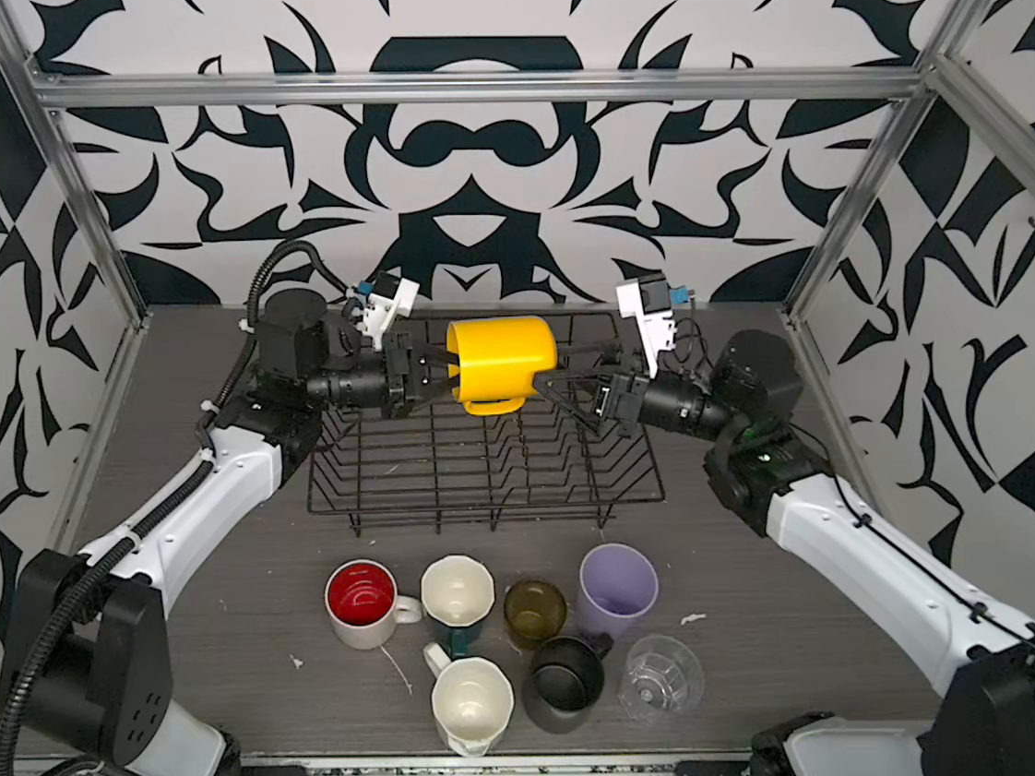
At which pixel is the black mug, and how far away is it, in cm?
(561, 689), 82.9 cm
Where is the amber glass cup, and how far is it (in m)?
(535, 613), 0.876 m
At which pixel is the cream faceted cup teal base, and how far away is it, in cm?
(458, 596), 87.8 cm
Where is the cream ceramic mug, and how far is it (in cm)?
(472, 698), 81.1 cm
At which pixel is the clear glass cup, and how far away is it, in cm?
(664, 679), 83.1 cm
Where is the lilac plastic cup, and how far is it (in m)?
(617, 579), 0.814 m
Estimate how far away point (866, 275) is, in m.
1.103
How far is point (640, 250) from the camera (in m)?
1.195
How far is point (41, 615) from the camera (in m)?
0.445
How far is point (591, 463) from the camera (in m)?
1.014
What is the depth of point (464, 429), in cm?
105.1
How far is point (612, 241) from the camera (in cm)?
117.5
